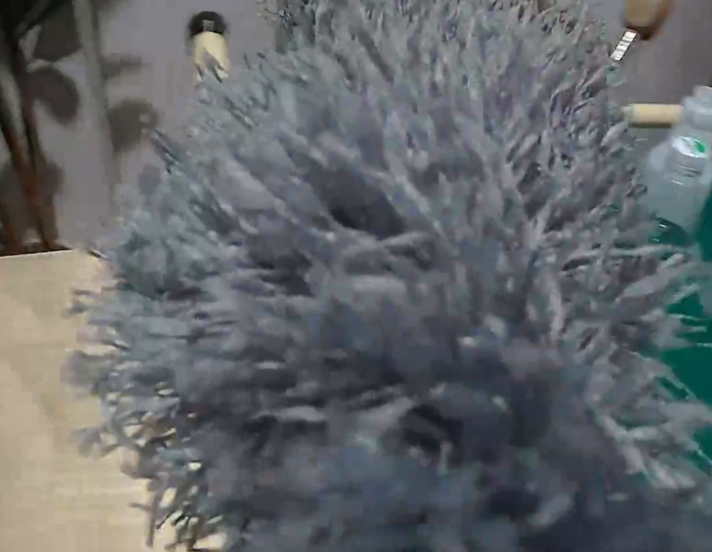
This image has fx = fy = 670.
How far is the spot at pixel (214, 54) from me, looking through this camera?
Estimated at 49.3 cm.
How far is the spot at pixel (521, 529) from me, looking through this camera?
Estimated at 6.5 cm.
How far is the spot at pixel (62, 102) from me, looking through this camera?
Estimated at 143.8 cm.
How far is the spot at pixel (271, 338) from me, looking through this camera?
Estimated at 8.0 cm.
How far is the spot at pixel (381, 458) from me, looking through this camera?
Estimated at 7.0 cm.
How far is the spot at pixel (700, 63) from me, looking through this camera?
Estimated at 189.7 cm.
